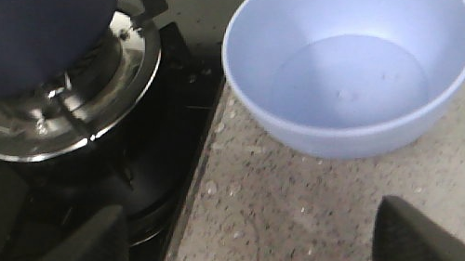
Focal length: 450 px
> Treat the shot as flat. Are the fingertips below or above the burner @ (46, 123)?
The fingertips appear below the burner @ (46, 123) in the shot.
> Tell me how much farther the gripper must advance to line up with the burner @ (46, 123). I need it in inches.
Estimated 9.3 inches.
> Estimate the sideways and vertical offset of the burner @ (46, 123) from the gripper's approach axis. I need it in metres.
It's 0.159 metres to the left and 0.065 metres down.
